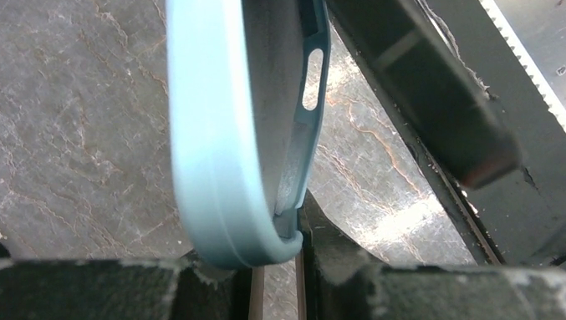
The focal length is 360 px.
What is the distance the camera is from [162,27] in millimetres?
335

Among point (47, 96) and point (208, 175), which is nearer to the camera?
point (208, 175)

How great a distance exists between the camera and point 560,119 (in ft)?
1.089

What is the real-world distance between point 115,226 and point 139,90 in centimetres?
12.3

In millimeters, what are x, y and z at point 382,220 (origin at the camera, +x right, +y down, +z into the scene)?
(89, 54, 322)

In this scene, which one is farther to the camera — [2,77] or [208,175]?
[2,77]

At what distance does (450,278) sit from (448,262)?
324mm

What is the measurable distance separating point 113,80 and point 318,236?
303 mm

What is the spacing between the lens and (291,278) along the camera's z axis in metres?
0.316

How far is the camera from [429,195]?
326mm

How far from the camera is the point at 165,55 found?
0.334 metres

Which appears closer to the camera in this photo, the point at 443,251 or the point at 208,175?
the point at 208,175

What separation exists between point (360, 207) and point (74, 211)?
0.826ft

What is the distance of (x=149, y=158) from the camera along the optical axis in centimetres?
32.3

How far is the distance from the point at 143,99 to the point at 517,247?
36.2 cm

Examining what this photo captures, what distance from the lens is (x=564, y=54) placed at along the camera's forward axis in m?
0.338

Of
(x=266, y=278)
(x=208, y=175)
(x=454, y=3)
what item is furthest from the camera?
(x=454, y=3)

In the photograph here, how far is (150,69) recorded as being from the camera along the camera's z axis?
331 mm

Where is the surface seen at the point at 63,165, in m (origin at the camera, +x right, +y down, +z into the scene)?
(-0.195, 0.004, 0.321)

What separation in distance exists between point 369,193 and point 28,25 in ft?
1.151

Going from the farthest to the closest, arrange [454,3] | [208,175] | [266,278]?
[454,3] > [266,278] > [208,175]

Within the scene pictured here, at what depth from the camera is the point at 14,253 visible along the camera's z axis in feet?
1.025

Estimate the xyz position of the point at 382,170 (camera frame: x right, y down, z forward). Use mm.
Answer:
(90, 9, 327)
